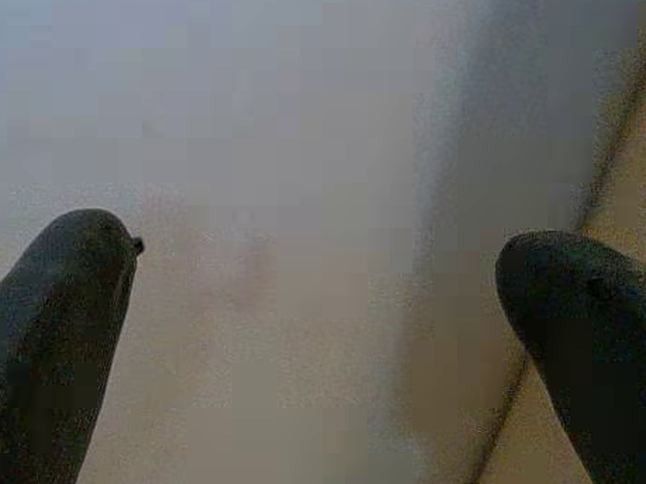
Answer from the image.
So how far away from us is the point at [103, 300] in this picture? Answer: approx. 0.083 meters
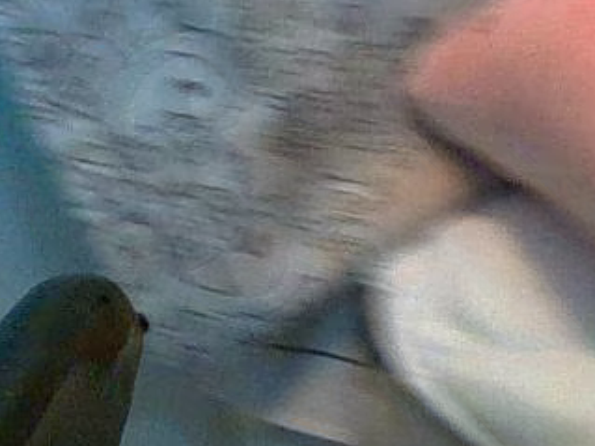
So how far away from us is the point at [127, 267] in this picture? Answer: approx. 0.393 meters
